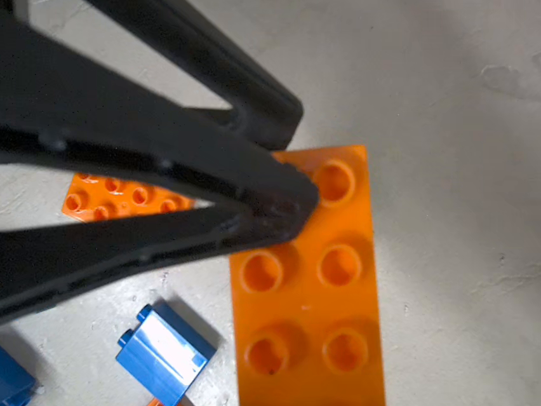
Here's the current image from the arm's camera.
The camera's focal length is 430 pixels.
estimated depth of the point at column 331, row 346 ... 10.2 cm.
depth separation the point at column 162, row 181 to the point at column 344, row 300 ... 2.8 cm.
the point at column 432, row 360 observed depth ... 21.9 cm.
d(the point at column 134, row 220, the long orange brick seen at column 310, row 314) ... 4.5 cm.
